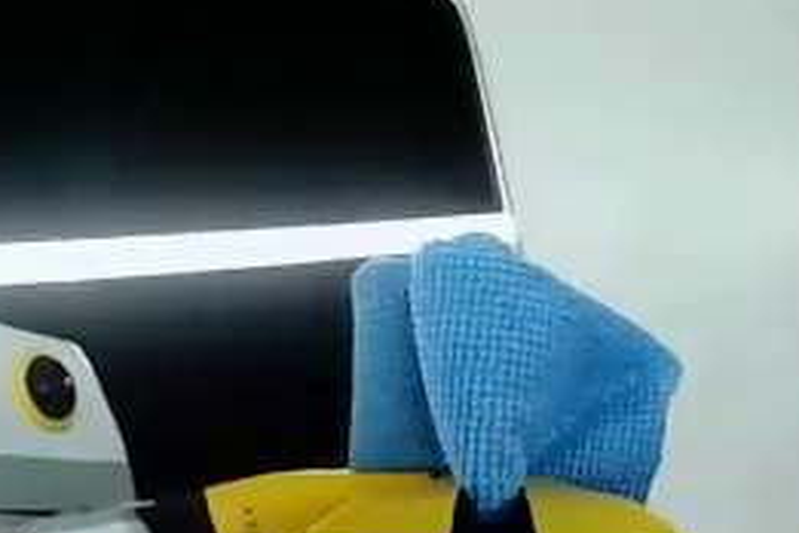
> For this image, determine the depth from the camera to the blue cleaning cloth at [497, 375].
0.117 m
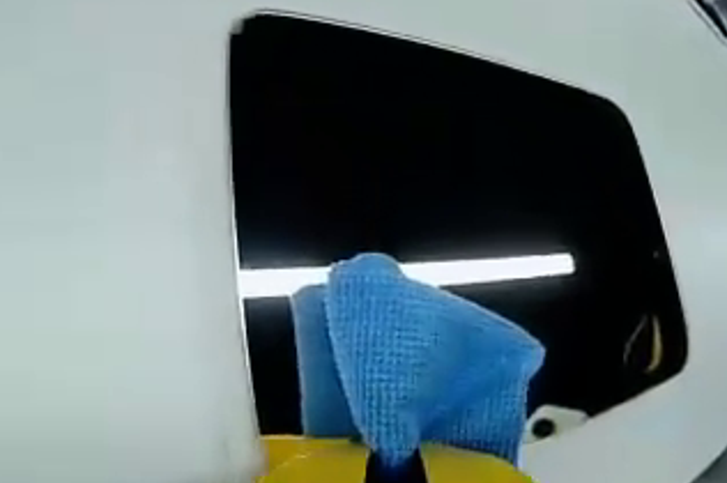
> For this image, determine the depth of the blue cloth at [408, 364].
0.119 m
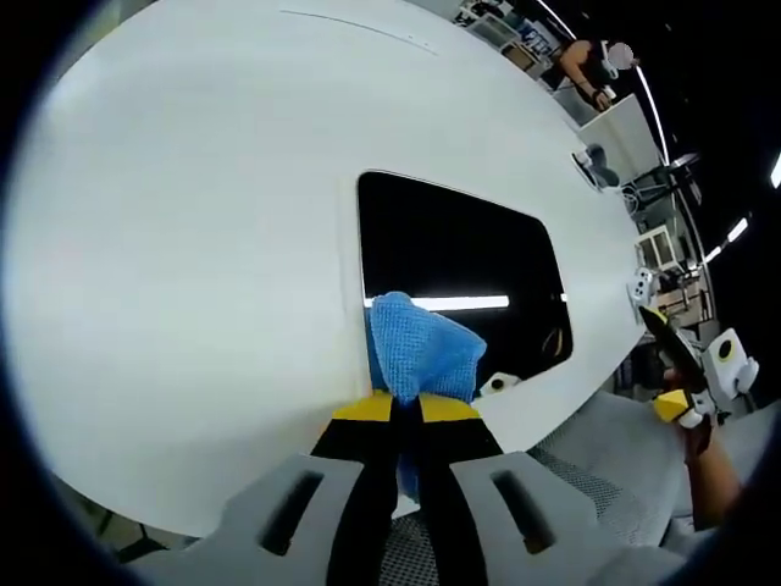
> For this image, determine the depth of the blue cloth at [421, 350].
0.119 m
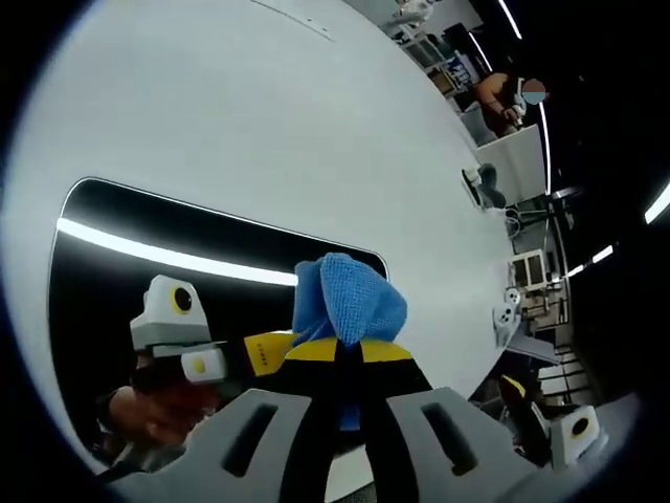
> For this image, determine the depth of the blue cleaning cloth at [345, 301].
0.119 m
